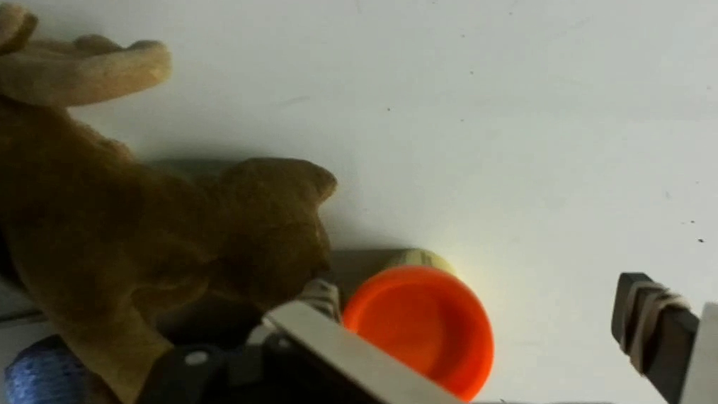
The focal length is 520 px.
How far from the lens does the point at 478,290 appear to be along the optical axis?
0.21 metres

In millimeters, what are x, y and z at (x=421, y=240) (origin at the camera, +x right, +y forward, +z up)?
(26, 214, -16)

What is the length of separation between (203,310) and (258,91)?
9.7 cm

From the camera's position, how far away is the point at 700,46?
190mm

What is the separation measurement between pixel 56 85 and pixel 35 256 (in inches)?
2.17

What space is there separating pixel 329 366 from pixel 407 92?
136 millimetres

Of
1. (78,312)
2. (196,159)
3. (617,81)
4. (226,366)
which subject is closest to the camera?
(226,366)

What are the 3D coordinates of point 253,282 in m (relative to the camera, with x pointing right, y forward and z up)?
(-0.036, 0.180, -0.028)

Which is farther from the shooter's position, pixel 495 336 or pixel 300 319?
pixel 495 336

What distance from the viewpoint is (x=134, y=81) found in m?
0.18

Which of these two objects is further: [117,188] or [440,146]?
[440,146]

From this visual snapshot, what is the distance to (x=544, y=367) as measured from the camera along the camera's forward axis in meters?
0.22

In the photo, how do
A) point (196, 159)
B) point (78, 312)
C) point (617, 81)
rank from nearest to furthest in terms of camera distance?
point (78, 312) < point (617, 81) < point (196, 159)

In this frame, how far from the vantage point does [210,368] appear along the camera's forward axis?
0.326 ft

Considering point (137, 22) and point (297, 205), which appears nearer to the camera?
point (297, 205)

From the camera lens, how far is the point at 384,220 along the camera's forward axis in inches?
8.43

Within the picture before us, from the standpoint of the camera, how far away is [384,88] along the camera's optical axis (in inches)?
8.11

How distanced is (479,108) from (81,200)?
14.5 cm

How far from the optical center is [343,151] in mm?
212

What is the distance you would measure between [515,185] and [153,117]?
0.15 metres

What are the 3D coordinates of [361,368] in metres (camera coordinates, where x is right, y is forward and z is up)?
(0.000, 0.092, -0.030)

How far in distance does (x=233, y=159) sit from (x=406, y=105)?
0.246ft

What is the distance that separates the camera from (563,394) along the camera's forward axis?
21.7 cm
